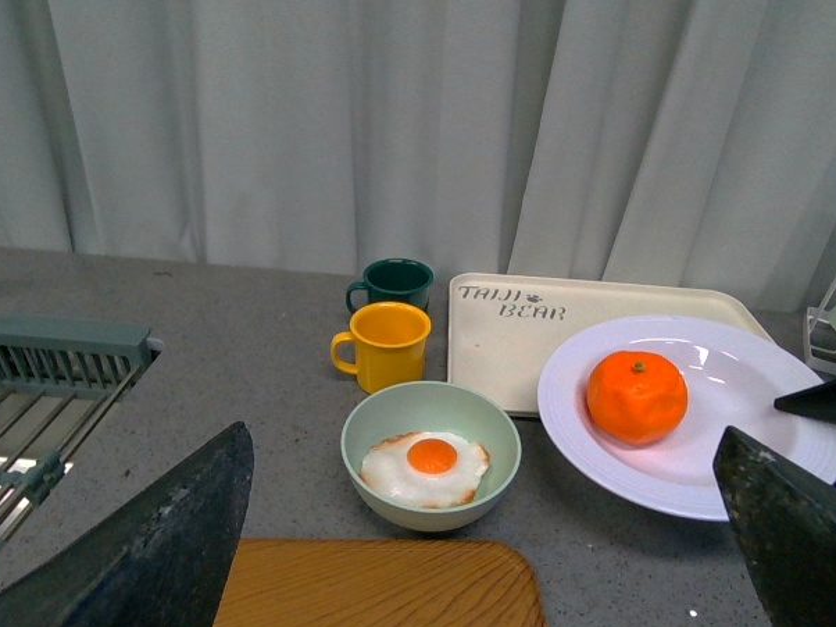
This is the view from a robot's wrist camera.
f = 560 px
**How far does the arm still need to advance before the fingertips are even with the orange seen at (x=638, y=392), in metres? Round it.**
The orange seen at (x=638, y=392): 0.27 m.

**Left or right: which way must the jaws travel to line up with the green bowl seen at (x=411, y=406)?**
Hmm, left.

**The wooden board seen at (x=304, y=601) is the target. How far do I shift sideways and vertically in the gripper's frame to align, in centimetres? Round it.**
To line the gripper up with the wooden board seen at (x=304, y=601) in its own frame, it should move 9 cm left and 25 cm down.

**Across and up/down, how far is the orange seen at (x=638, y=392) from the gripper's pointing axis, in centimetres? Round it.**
To center the orange seen at (x=638, y=392) on the tool axis, the gripper moves 15 cm right and 18 cm down.

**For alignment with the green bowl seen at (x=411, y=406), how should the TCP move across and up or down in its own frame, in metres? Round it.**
The sideways and vertical offset from the gripper's axis to the green bowl seen at (x=411, y=406) is 0.02 m left and 0.21 m down.

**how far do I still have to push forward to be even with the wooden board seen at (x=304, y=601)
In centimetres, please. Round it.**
14 cm in the pointing direction.

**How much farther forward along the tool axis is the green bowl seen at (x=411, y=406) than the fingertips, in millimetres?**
297 mm along the approach axis.

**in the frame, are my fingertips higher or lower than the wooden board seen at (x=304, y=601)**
The fingertips are higher in the frame.

